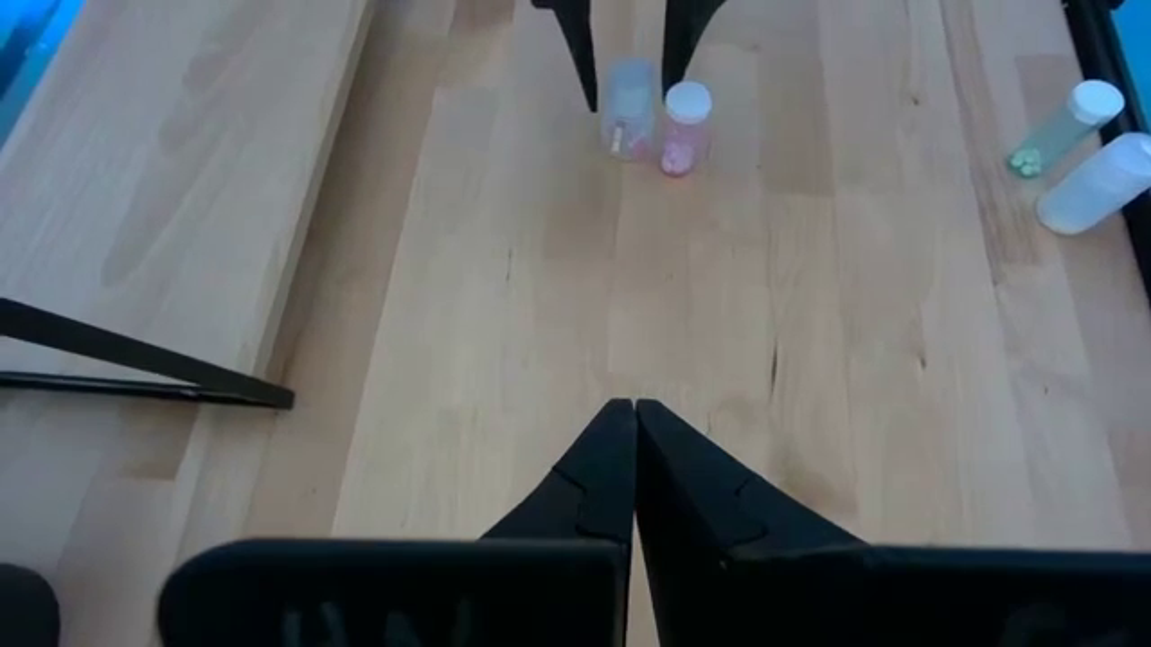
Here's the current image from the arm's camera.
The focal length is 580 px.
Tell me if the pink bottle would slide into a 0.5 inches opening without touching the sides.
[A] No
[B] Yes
[A]
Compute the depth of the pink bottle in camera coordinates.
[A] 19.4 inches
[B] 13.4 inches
[B]
